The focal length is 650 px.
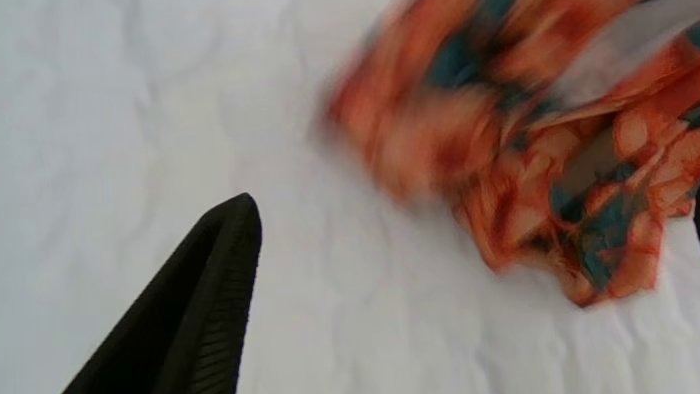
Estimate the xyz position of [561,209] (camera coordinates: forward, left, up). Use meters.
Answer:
(0.451, -0.152, -0.009)

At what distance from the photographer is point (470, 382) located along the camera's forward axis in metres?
0.508

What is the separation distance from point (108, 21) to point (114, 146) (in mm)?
103

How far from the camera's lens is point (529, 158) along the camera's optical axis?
1.426 feet

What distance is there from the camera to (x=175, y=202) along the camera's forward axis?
1.704 feet

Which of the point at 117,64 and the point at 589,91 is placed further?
the point at 117,64

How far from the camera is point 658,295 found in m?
0.538

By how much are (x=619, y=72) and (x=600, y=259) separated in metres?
0.190

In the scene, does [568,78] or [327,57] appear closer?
[568,78]

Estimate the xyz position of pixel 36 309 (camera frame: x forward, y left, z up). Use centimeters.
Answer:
(48.9, 22.5, -8.2)

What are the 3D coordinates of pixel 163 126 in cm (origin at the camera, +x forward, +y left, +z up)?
(53.2, 14.5, 5.5)

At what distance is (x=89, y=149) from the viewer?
0.520m

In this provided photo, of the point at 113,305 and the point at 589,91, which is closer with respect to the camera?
the point at 589,91

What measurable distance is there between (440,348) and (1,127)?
1.229 feet

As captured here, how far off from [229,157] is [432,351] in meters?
0.225

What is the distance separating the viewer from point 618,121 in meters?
0.384

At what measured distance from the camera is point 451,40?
17.35 inches

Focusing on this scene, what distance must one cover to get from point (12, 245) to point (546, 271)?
1.357 ft

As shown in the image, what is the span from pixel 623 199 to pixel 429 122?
14.7cm

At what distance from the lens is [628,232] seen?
1.603 feet

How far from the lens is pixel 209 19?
0.556 metres
